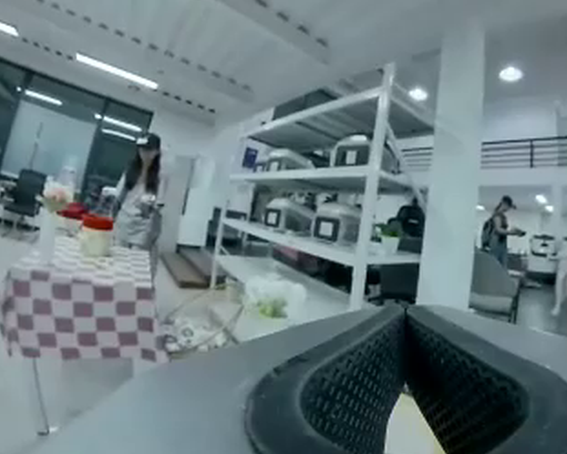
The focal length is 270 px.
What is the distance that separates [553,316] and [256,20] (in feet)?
14.570

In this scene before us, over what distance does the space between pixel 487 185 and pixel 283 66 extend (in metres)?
5.744

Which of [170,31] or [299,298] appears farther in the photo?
[170,31]

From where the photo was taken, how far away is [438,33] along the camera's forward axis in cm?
146.3

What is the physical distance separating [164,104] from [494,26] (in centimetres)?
511.2

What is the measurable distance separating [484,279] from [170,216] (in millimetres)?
4940

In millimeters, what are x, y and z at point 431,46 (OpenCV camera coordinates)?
(1053, -1409, 1629)

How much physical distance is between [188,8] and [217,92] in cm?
164.1

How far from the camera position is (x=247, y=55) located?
10.132ft

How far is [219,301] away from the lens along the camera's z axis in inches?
124.00

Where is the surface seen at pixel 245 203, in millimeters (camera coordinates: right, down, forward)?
(-816, -489, 6174)

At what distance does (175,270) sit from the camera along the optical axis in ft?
14.130

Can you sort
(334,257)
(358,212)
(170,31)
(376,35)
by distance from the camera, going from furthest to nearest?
(170,31) > (376,35) > (358,212) > (334,257)

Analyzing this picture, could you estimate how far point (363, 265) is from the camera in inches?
47.91

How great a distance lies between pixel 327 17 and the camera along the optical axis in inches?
79.91

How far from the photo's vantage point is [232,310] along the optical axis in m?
2.854

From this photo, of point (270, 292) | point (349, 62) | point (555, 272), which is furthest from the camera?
point (555, 272)

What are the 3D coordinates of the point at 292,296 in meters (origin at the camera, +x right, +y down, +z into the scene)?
(0.016, 0.150, 0.627)

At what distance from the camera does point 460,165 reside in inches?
49.87

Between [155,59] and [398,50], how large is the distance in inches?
128.55

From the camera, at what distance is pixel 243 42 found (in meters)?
2.824

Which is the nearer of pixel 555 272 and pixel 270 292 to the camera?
pixel 270 292
